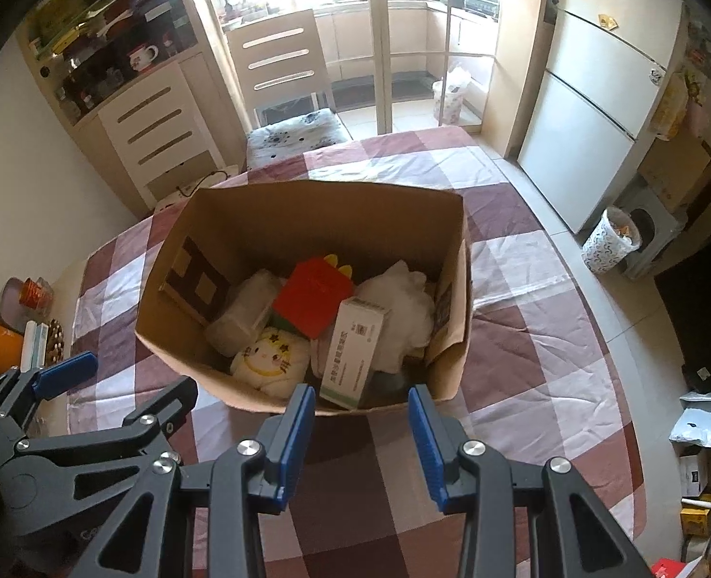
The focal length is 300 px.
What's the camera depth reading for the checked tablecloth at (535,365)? 0.293 meters
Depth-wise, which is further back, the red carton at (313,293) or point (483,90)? point (483,90)
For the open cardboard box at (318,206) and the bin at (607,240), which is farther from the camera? the bin
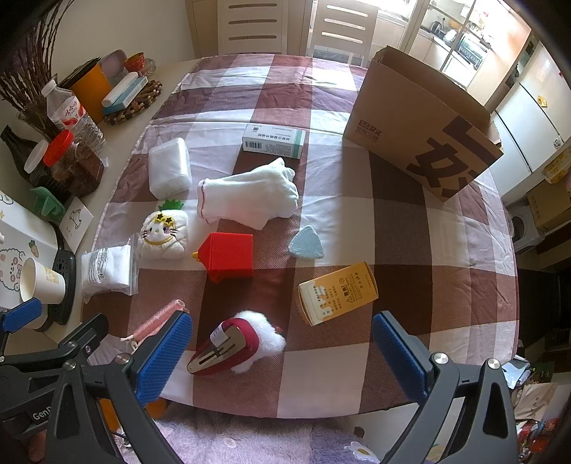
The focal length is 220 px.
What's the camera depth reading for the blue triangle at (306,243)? 0.257 meters
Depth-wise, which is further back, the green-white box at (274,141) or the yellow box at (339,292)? the green-white box
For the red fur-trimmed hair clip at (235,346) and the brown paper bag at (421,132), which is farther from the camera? the brown paper bag
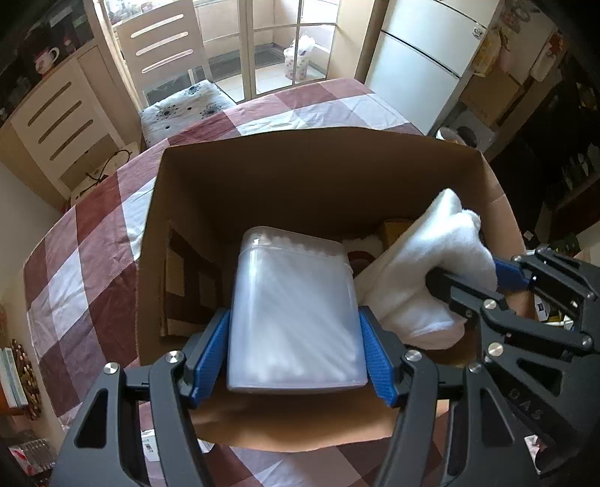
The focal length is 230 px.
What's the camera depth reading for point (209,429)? 0.074 meters
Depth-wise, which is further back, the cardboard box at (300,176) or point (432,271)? the cardboard box at (300,176)
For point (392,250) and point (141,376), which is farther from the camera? point (392,250)
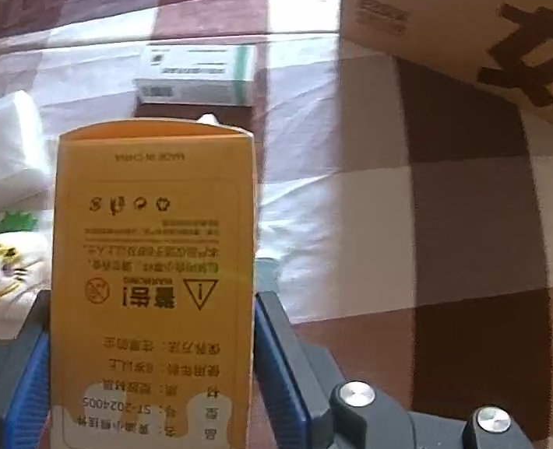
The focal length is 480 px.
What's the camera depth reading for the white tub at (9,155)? 0.314 meters
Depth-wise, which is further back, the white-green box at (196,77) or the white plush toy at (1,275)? the white-green box
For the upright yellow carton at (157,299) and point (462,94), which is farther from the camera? point (462,94)
